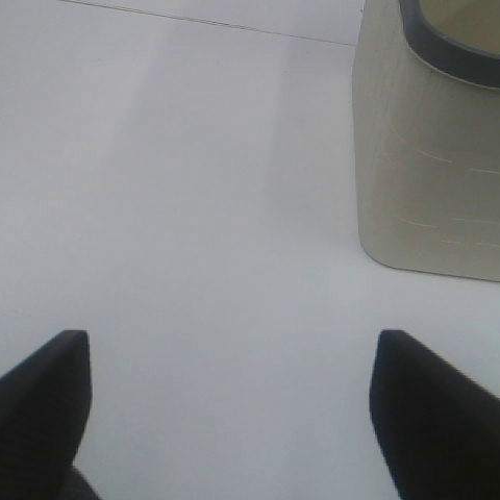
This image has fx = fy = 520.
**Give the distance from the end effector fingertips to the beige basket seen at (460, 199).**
roughly 0.296m

